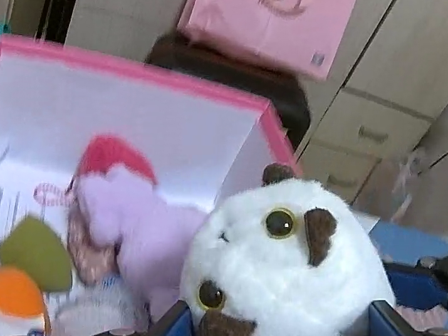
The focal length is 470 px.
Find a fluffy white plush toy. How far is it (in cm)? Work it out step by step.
Pixel: (286, 278)
Opposite edges: (190, 249), (367, 307)
Size in pixels = √((367 - 190)² + (307 - 249)²) = 186 px
Real size ≈ 6.0 cm
Depth = focal length · real size / size in pixels = 470 · 6.0 / 186 = 15.2 cm
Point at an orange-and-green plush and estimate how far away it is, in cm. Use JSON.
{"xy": [22, 278], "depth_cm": 22.5}
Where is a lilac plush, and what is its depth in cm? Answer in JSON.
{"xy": [141, 222], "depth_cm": 26.0}
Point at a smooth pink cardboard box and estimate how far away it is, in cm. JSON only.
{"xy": [123, 65], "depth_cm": 29.3}
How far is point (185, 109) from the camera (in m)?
0.328
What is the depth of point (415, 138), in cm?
137.6
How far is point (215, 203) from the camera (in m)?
0.394
